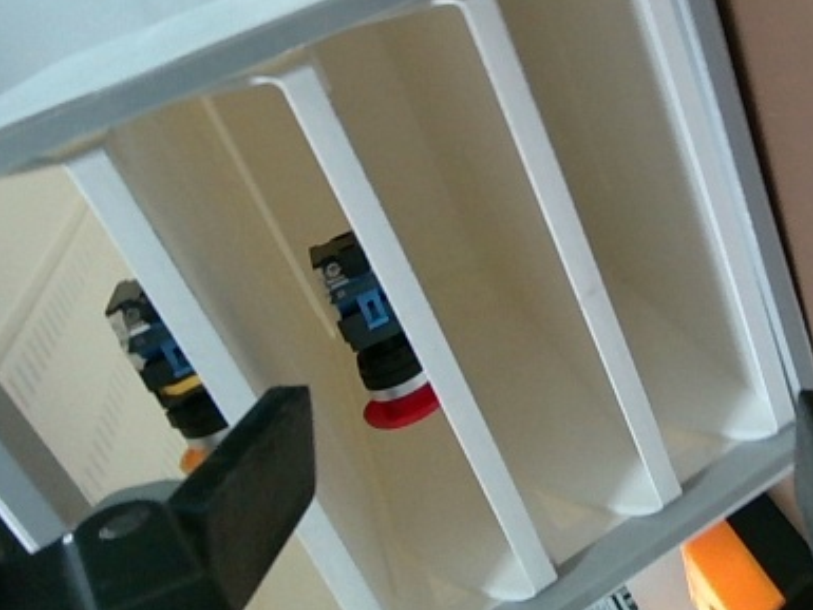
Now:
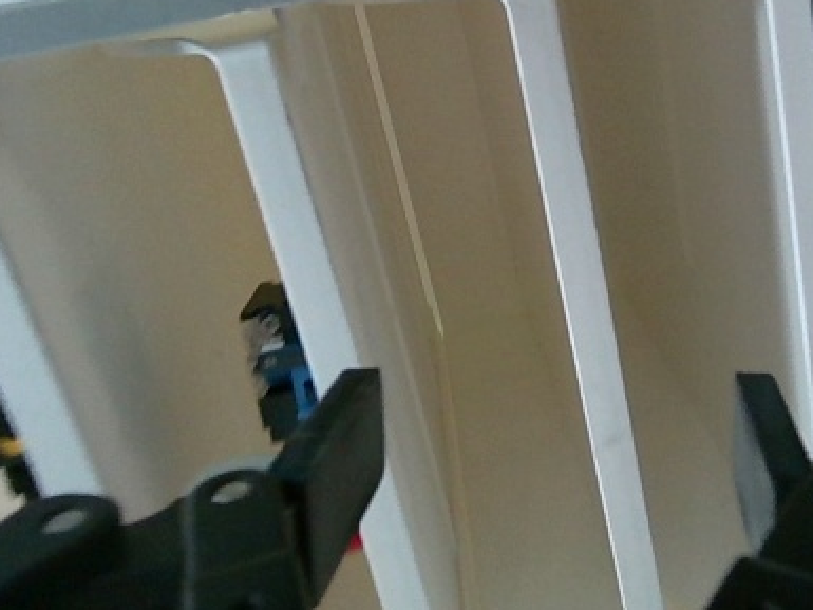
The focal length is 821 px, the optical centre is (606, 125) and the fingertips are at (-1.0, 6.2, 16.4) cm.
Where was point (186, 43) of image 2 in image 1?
[255, 76]
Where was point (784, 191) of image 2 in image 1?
[678, 122]
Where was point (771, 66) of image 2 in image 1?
[647, 22]
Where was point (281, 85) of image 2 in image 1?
[328, 92]
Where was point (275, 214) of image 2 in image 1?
[340, 182]
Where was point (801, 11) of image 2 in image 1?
out of view
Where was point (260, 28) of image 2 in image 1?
[306, 55]
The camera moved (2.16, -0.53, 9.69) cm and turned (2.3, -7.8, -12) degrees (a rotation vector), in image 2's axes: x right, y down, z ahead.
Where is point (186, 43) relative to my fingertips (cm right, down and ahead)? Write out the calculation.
Same point in image 1: (255, 76)
Lens distortion: small
Corrected for the turn = (255, 76) rotated by (-2.3, 7.8, 12) degrees = (394, 53)
Parallax in x = 394 - 186 = 208 px
Pixels from centre = 394 - 606 = -212 px
Depth = (focal length · move right - pixels from centre · move ahead) / parallax = (821 · 2.16 - (-212) · 9.69) / 208 = (1773.36 - (-2054.28)) / 208 = 3827.64 / 208 = 18.4 cm
Right of the camera = (x - centre x) · depth / focal length = (186 - 606) · 18.4 / 821 = -9.4 cm
Down from the camera = (y - centre y) · depth / focal length = (43 - 125) · 18.4 / 821 = -1.8 cm
Offset = (right, down, depth) - fingertips = (-9.4, -1.8, 18.4) - (-1.0, 6.2, 16.4) = (-8.4, -8.0, 2.0) cm
Would closing now pinch that exact spot? no
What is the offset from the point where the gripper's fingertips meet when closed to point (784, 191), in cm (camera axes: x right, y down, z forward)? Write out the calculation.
Same point in image 1: (678, 122)
Lens distortion: small
Corrected for the turn = (678, 122) rotated by (-2.3, 7.8, 12) degrees = (788, 182)
Parallax in y = 182 - 191 = -9 px, too small to triangulate
Estimated depth ≈ 23.3 cm
Right of the camera = (x - centre x) · depth / focal length = (784 - 606) · 23.3 / 821 = 5.1 cm
Down from the camera = (y - centre y) · depth / focal length = (191 - 125) · 23.3 / 821 = 1.9 cm
Offset = (right, down, depth) - fingertips = (5.1, 1.9, 23.3) - (-1.0, 6.2, 16.4) = (6.1, -4.3, 6.9) cm
Would closing now pinch that exact spot? no
